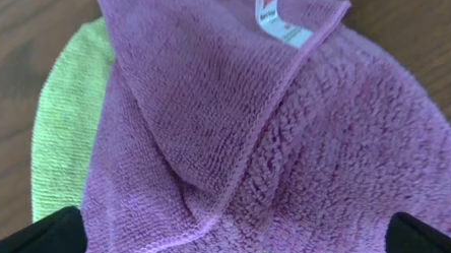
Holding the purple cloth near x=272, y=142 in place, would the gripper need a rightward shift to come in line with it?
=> Yes
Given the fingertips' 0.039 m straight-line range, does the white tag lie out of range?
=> Yes
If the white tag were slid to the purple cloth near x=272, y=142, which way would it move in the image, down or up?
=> down
